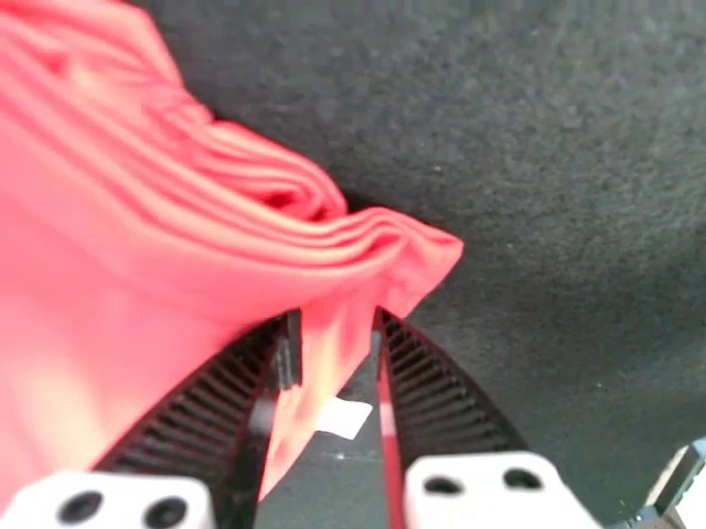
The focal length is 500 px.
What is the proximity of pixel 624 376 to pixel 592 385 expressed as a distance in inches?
0.40

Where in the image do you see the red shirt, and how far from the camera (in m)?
(134, 219), 0.107 m

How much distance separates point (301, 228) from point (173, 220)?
27mm

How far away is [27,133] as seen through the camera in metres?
0.10

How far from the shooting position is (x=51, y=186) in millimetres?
103

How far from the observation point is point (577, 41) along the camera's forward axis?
10.1cm

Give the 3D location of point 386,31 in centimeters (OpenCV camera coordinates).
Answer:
(0.6, -4.5, 9.6)

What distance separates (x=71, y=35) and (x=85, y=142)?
0.02 meters

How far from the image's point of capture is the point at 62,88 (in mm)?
94

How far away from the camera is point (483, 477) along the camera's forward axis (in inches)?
2.94

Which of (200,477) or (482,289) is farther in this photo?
(482,289)

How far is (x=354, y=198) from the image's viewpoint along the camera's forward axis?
116 millimetres

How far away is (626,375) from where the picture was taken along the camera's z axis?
0.520 ft

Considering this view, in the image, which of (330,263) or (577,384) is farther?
(577,384)

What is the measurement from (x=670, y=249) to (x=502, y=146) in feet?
0.19

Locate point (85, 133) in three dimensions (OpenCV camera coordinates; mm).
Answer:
(-52, -26, 98)

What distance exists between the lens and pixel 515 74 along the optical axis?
10.3 cm

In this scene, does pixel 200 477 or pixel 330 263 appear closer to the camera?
pixel 200 477
